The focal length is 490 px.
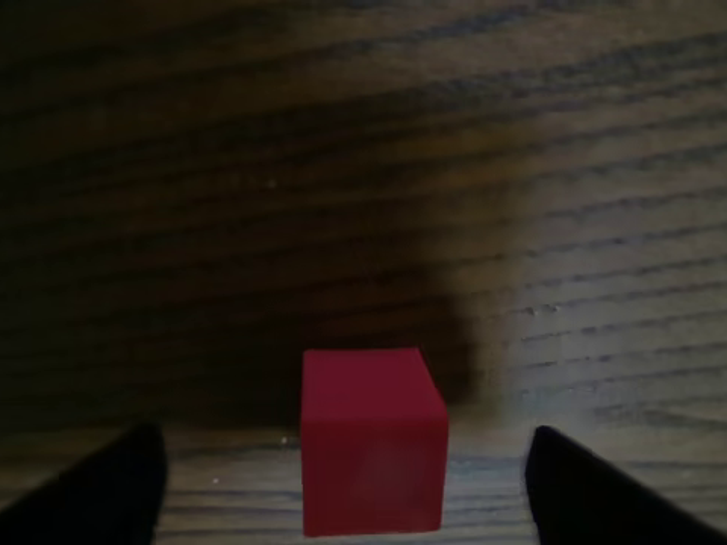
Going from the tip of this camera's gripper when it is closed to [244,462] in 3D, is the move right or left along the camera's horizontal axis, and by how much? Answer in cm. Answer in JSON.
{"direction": "left", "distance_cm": 2.4}

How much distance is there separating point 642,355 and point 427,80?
0.270 feet

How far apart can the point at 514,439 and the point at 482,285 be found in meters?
0.042

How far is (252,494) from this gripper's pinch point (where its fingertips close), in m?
0.038

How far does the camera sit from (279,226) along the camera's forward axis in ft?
0.336

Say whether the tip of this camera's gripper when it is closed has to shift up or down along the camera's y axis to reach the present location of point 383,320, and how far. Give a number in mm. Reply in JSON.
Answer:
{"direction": "up", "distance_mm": 25}

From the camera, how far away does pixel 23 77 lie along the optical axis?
0.297 feet

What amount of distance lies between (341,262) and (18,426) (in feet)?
0.276

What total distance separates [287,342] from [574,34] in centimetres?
8.7

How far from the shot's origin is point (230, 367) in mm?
110

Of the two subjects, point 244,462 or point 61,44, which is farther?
point 244,462

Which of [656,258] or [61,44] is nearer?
[61,44]

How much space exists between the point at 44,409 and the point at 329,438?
0.241ft

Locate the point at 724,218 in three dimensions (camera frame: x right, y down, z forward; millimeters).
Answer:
(81, -12, 113)

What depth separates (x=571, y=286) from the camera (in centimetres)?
11.5

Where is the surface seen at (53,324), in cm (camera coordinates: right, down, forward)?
(-6.8, 1.1, 10.4)

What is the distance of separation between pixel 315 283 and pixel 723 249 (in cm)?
9.3

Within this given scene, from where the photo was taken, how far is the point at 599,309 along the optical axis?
0.117 meters

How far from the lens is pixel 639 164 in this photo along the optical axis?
0.350ft

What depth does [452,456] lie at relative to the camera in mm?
121

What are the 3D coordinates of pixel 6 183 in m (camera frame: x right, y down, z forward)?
(-0.072, -0.018, 0.095)

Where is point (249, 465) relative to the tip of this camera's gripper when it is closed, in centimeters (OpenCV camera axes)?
(-2.3, 1.1, 2.0)

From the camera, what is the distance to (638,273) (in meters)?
0.115

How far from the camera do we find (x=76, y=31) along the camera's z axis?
8.9 centimetres
